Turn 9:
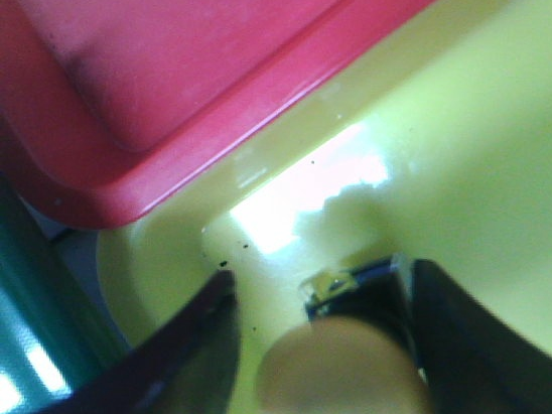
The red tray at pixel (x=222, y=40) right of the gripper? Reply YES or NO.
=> NO
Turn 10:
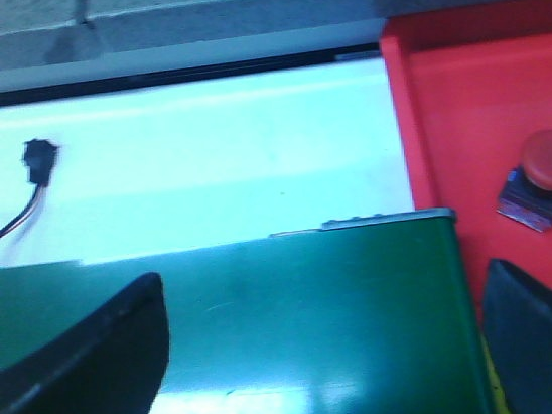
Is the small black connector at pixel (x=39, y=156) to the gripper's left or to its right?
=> left
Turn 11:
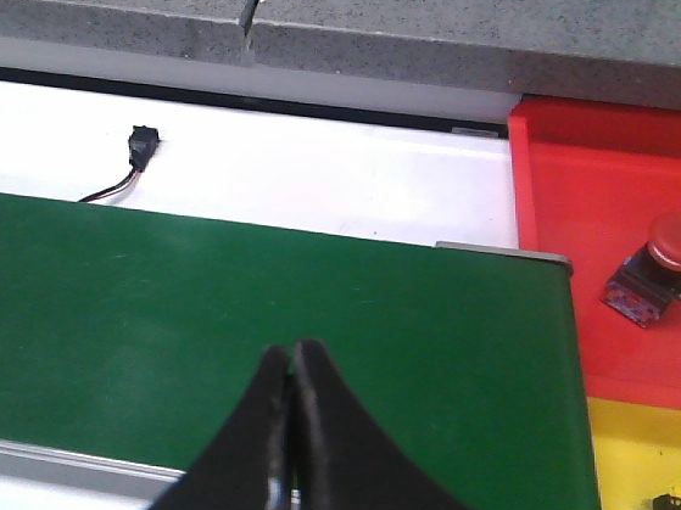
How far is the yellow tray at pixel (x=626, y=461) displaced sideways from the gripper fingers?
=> right: 19.2 cm
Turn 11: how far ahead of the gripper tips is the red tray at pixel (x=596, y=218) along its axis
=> 33.7 cm
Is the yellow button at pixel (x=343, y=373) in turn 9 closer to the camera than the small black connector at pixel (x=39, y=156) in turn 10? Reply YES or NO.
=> YES
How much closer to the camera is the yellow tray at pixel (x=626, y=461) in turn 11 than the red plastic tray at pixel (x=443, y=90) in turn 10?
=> 6.0 cm
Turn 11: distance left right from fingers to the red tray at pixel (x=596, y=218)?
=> right: 23.0 cm
